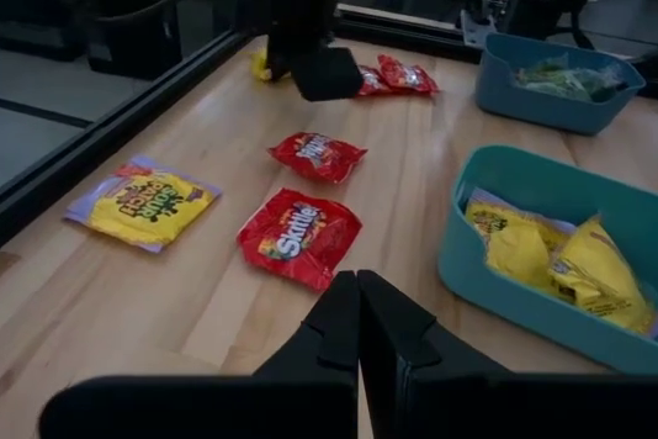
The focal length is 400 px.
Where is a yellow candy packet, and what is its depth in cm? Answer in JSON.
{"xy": [144, 204], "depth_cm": 26.1}
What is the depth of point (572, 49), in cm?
45.7
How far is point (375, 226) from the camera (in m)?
0.28
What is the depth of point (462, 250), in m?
0.22
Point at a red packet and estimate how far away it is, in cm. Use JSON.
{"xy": [295, 237], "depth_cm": 24.7}
